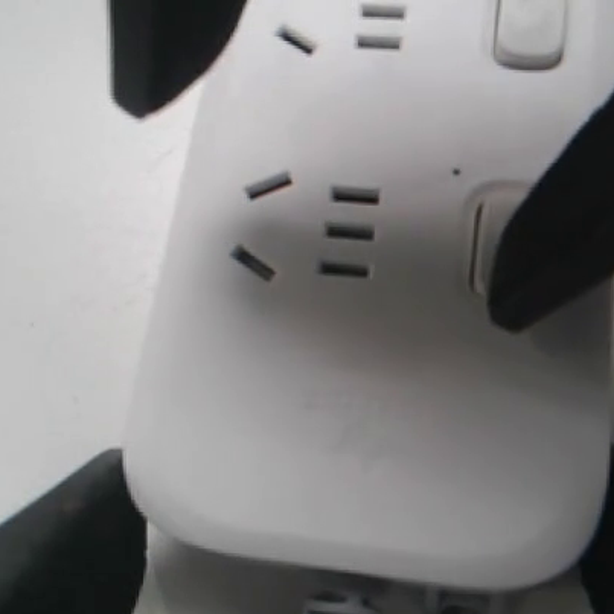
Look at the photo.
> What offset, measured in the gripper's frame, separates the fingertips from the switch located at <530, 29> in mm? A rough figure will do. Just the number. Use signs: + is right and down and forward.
(27, -75, 37)
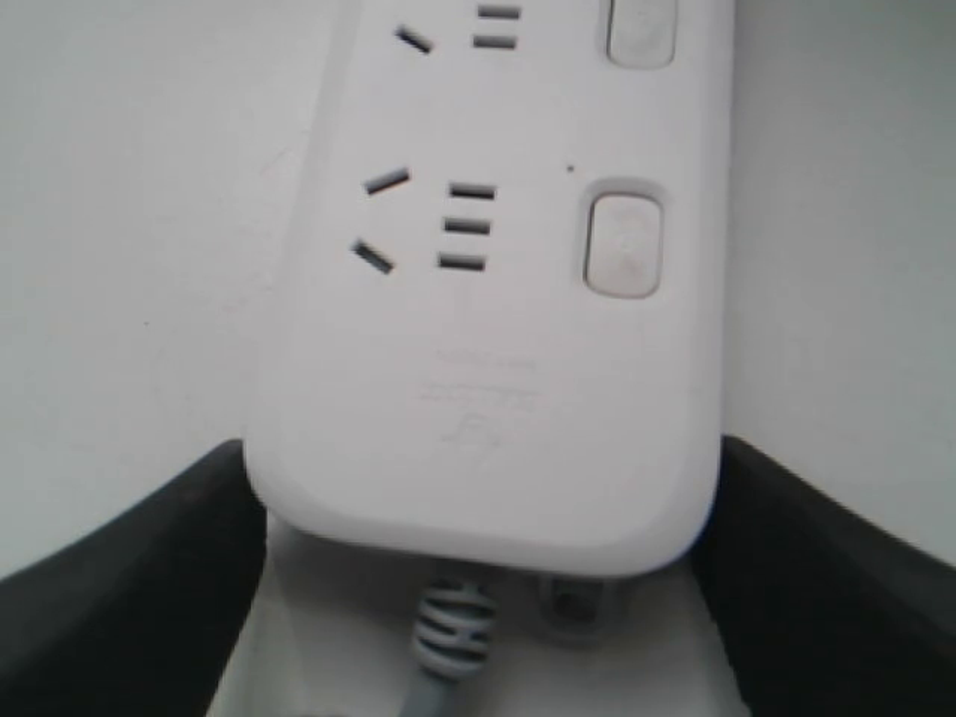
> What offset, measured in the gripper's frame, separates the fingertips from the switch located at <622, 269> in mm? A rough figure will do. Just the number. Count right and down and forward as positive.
(19, -42, 0)
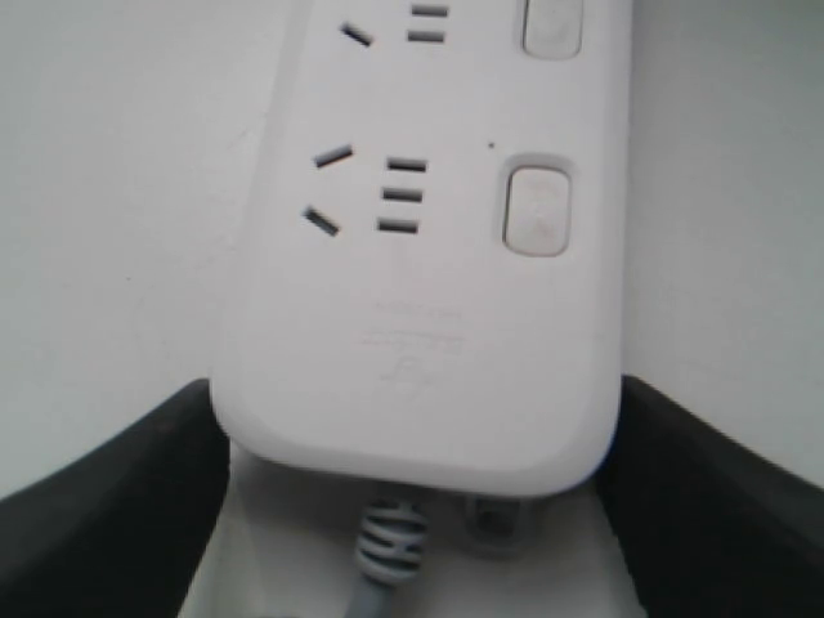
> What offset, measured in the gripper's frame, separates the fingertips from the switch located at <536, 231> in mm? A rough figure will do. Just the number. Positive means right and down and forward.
(19, -42, 1)
